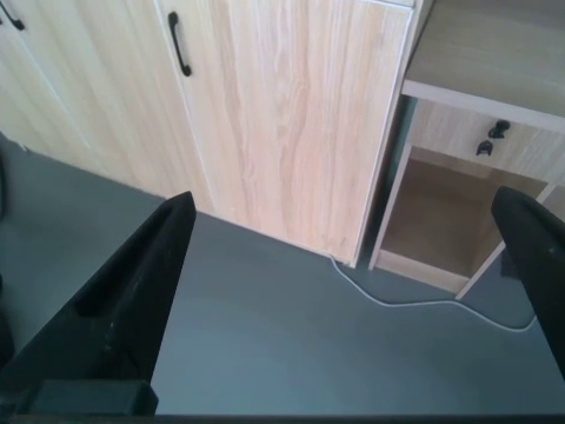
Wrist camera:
Q: Distance between point [244, 298] and point [201, 17] please
(A) 1.169 meters
(B) 1.863 meters
(C) 0.733 meters
A: (C) 0.733 meters
Q: Compute the depth of point [1, 77] in camera coordinates.
(A) 1.076 meters
(B) 0.616 meters
A: (A) 1.076 meters
Q: Estimate the distance from the camera to point [244, 298].
(A) 1.854 meters
(B) 1.128 meters
A: (B) 1.128 meters
Q: Depth estimate for point [127, 160], please.
(A) 1.804 meters
(B) 1.152 meters
(C) 0.735 meters
(D) 2.827 meters
A: (B) 1.152 meters
Q: Figure out whether point [84, 120] or point [201, 17] is nearer the camera.
(A) point [84, 120]
(B) point [201, 17]
A: (B) point [201, 17]
